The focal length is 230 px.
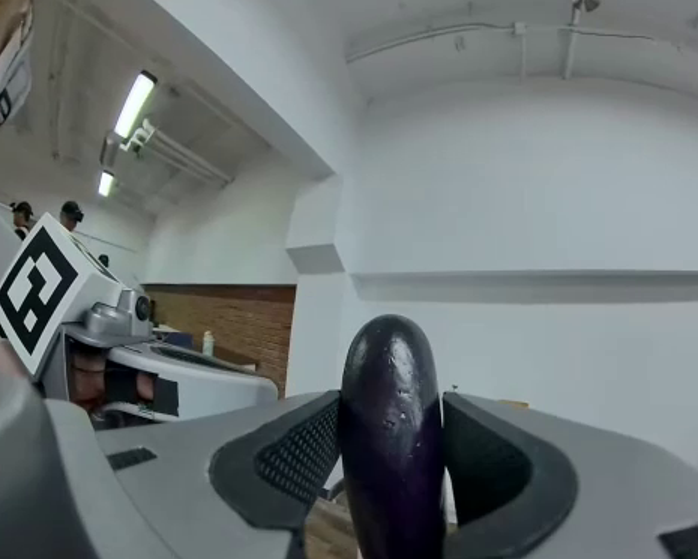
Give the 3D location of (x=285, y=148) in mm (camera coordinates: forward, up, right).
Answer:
(1437, 892, -454)

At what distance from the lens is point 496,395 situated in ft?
3.26

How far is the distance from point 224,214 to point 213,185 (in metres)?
1.10

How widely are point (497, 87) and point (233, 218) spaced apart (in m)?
3.13

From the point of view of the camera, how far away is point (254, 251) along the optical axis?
2313 mm

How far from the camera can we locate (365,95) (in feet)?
6.22

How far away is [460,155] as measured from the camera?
128.6cm

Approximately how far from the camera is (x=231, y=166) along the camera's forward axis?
3.32m

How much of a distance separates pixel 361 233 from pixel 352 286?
14.50 inches

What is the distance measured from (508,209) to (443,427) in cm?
136.2

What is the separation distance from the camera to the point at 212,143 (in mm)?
2935

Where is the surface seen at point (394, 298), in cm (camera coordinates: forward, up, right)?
(147.0, -12.5, 29.6)

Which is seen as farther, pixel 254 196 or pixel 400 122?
pixel 254 196

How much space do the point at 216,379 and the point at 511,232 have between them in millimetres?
1345

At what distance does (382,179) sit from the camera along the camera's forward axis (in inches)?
61.95

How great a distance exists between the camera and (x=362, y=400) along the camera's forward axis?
97mm

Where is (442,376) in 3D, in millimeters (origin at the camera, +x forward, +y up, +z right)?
(1186, -574, 531)

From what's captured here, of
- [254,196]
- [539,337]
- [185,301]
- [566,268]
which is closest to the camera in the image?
[566,268]

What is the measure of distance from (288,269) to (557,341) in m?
1.99

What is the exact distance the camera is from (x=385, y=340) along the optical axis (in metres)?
0.11

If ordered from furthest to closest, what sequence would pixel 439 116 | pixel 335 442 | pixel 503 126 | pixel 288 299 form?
pixel 288 299 > pixel 439 116 > pixel 503 126 > pixel 335 442

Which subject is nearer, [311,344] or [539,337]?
[539,337]
